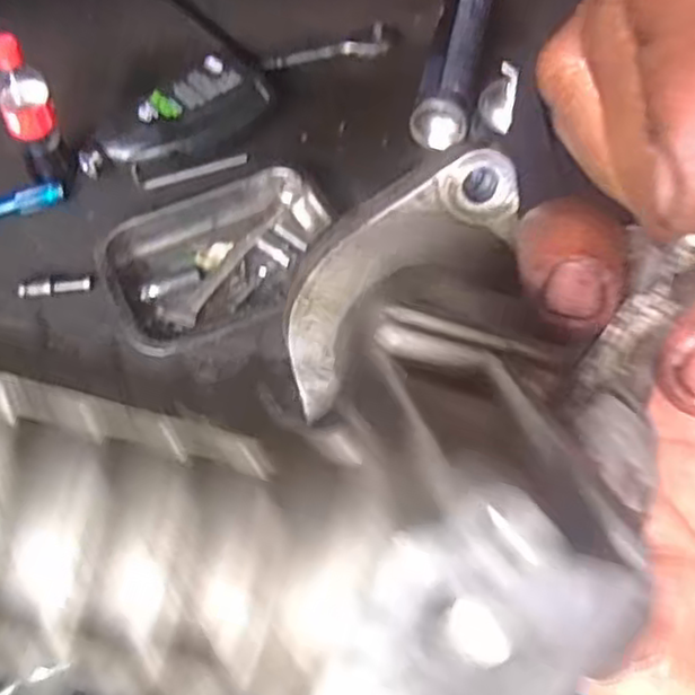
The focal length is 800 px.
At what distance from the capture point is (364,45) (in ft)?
3.38

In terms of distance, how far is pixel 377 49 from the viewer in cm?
102.6

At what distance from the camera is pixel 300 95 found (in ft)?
3.30

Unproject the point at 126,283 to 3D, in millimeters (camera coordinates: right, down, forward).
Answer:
(-241, -70, 848)

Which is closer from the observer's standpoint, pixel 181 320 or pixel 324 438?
pixel 324 438

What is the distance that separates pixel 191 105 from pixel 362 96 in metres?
0.23

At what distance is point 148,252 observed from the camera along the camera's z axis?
0.86 m

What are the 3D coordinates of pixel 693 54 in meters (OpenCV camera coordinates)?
(0.044, -0.038, 0.109)

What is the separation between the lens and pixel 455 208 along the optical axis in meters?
0.20

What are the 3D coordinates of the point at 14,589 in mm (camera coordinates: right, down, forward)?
(-37, 26, 85)

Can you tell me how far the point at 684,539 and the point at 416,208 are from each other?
4.34 inches

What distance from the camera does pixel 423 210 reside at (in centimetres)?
19.5

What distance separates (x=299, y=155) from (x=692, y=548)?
0.84 m

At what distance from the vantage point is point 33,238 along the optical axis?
2.906ft

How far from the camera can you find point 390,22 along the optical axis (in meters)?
1.12

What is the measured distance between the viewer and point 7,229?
88.4 cm

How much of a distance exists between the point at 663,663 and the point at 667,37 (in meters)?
0.16

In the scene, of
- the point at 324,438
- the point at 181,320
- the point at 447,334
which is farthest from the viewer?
the point at 181,320

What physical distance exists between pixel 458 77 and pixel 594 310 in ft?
2.77

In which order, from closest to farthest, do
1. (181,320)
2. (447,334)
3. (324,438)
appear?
(324,438)
(447,334)
(181,320)

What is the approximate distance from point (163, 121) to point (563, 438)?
0.87 meters

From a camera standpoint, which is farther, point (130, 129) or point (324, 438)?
point (130, 129)

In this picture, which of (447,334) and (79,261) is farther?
(79,261)
